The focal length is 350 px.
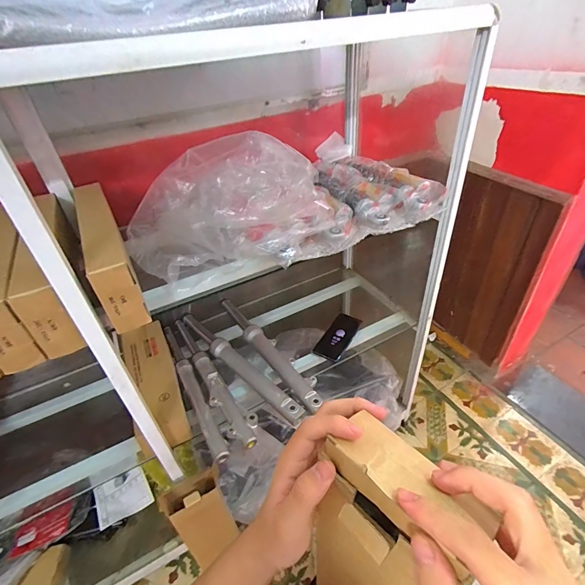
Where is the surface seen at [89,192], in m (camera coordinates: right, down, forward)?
(-0.388, -0.191, 0.660)

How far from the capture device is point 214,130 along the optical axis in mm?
893

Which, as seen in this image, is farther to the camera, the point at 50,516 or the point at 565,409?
the point at 565,409

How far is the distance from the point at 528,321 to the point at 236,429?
1051 millimetres

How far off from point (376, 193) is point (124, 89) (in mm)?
566

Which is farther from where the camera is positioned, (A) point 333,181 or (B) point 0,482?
(B) point 0,482

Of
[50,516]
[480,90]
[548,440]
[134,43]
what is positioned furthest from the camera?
[548,440]

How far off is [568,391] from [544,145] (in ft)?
2.949

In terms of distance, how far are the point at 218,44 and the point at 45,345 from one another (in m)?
0.452

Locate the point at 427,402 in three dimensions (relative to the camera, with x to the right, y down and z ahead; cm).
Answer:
(51.2, 41.5, 130.9)

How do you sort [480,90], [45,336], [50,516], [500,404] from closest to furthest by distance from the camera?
[45,336] → [480,90] → [50,516] → [500,404]

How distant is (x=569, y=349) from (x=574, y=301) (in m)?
0.315

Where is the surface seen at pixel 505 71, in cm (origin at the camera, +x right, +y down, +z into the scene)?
(57.8, -59.9, 93.5)

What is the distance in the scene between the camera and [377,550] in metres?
0.210

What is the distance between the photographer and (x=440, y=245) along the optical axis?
79.9cm

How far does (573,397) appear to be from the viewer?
1259 mm

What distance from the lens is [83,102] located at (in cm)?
67.3

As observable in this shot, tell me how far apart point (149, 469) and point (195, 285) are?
0.712 metres

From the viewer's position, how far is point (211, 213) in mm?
650

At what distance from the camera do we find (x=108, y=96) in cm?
70.2

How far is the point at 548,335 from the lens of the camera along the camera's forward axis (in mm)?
1601

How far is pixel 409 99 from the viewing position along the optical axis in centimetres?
110.1

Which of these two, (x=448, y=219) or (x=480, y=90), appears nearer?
(x=480, y=90)
